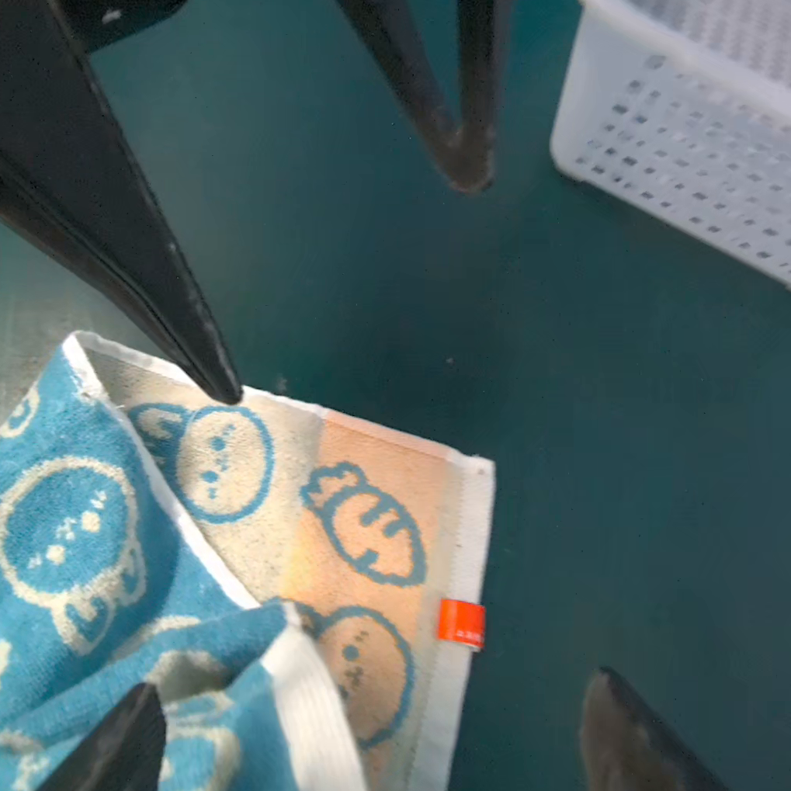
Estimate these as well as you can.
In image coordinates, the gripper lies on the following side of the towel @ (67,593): right.
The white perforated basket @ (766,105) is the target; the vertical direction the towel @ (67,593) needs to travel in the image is up.
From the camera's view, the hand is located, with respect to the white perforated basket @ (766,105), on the left.
